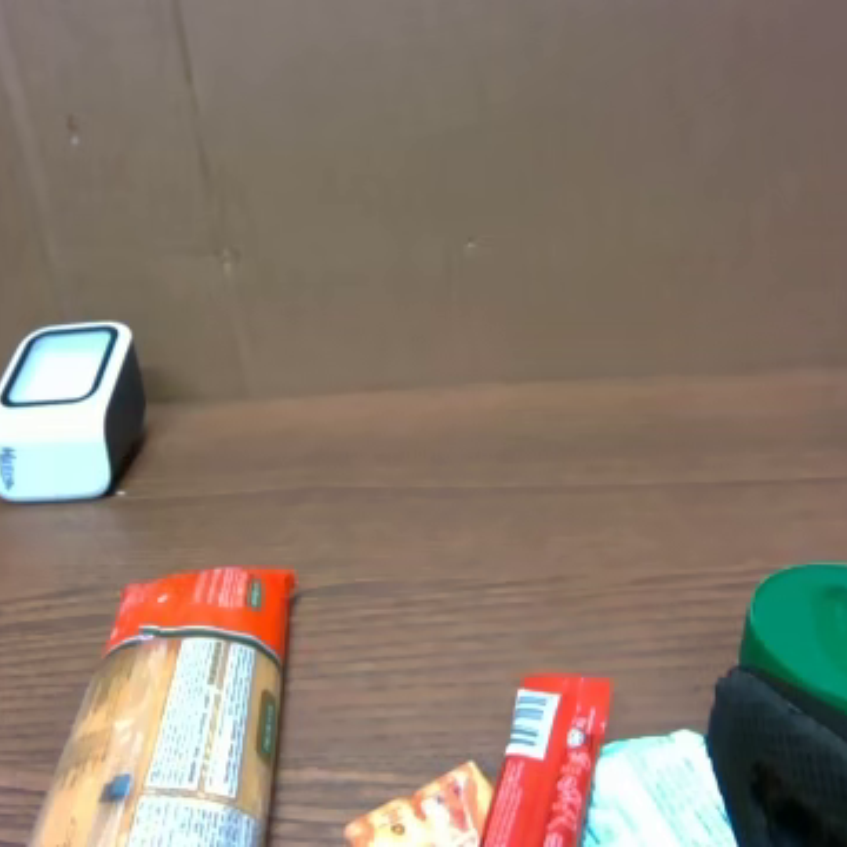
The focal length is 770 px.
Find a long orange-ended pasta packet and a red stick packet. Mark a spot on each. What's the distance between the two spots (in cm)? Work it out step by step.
Long orange-ended pasta packet: pixel (170, 754), depth ≈ 27.6 cm
Red stick packet: pixel (561, 707), depth ≈ 27.5 cm
Gap across the image ≈ 14.2 cm
Depth gap = 27.6 − 27.5 = 0.1 cm
Total distance = √(gap across the image² + depth gap²) = √(14.2² + 0.1²) = 14.2 cm
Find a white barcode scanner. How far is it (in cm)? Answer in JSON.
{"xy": [64, 415], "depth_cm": 50.9}
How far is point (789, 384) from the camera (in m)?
0.569
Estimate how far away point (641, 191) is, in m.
0.556
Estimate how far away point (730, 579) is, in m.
0.380
